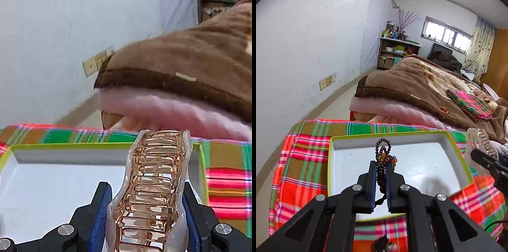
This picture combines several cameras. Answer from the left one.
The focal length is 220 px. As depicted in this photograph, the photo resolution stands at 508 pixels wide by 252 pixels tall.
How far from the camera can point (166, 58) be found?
0.429 meters

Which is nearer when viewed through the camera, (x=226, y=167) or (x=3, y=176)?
(x=226, y=167)

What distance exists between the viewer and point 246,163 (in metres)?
0.231

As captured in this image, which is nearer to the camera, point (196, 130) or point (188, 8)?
point (196, 130)

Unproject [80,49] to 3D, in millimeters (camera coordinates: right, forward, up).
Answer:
(-247, 1079, 405)

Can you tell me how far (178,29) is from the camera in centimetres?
173.7

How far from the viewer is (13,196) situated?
26.4 centimetres

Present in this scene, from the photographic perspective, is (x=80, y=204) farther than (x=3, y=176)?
No

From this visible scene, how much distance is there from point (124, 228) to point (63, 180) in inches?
7.88

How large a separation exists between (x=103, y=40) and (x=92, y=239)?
123.7 cm

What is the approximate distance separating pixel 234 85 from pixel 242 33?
0.295 m

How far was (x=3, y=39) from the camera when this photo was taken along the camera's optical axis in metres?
0.744

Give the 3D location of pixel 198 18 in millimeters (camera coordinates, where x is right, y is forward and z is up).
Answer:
(735, 1964, 1135)

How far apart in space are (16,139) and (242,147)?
0.368 m

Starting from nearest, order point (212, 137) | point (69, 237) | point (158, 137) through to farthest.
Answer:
point (69, 237) < point (158, 137) < point (212, 137)

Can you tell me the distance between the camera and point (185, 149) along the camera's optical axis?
11.8 cm

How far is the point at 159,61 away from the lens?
1.385 feet

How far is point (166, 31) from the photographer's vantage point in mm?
1610

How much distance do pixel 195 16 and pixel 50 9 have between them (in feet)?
5.176

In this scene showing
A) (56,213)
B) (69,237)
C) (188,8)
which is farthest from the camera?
(188,8)

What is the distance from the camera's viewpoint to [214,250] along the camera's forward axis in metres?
0.063

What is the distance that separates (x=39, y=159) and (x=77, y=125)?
36.71 inches

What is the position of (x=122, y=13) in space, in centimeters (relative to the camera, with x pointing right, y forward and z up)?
(-3.4, 120.5, 69.7)
